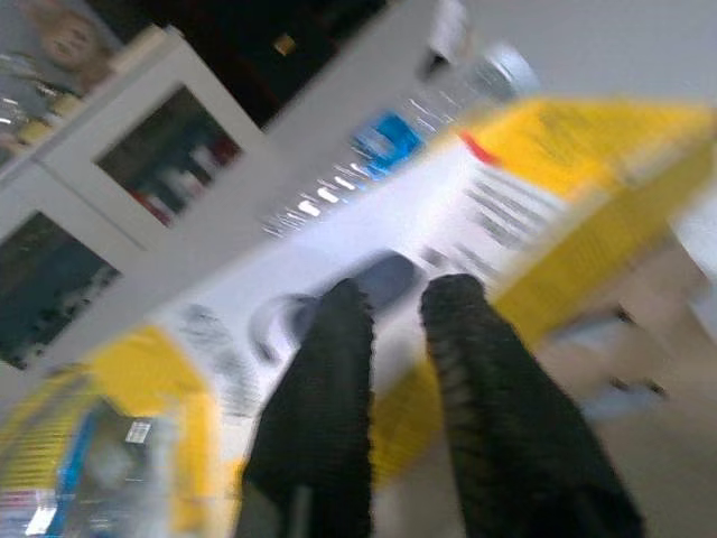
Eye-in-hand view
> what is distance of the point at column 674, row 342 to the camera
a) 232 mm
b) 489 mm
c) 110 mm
c
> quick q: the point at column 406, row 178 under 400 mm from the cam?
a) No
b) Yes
b
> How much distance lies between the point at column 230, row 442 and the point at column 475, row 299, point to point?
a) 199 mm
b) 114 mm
b
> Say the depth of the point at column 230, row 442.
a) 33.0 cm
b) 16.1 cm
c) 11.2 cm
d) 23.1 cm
b
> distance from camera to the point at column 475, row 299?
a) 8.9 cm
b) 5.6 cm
a
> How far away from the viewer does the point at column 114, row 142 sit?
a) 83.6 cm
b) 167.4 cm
a
